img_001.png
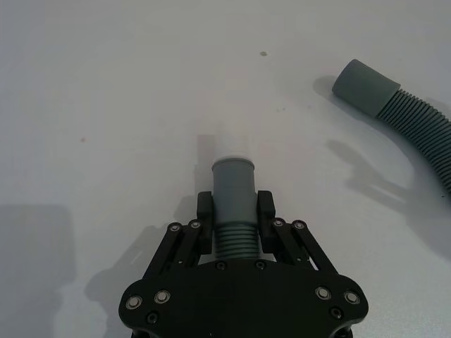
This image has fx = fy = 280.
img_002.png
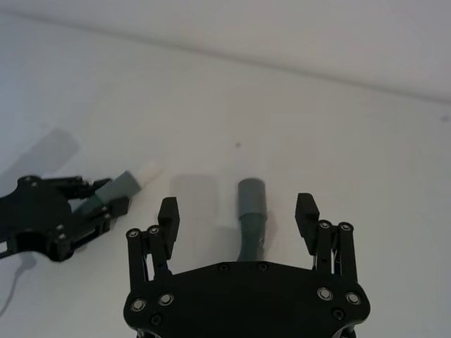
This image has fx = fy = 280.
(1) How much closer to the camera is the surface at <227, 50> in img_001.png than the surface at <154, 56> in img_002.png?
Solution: 23.8 cm
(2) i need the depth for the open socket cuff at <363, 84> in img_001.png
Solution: 17.4 cm
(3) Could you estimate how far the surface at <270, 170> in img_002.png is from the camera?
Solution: 30.9 cm
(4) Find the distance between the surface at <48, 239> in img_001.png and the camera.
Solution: 12.5 cm
